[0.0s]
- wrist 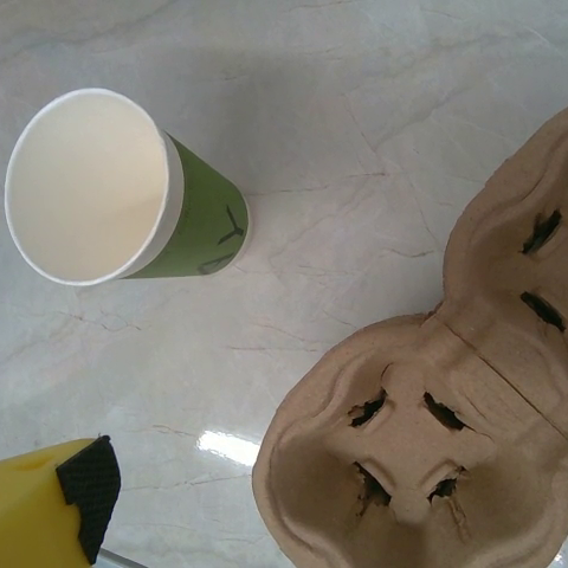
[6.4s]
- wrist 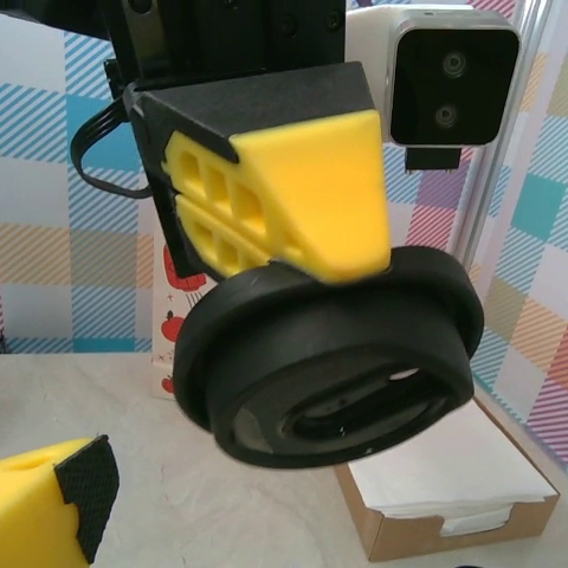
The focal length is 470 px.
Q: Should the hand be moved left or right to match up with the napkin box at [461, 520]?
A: right
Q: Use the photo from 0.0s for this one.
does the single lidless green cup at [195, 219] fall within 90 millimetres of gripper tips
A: no
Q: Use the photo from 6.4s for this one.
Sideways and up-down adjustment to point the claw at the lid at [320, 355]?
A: left: 5 millimetres / up: 17 millimetres
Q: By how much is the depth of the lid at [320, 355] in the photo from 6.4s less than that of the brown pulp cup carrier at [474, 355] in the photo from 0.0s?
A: 66 millimetres
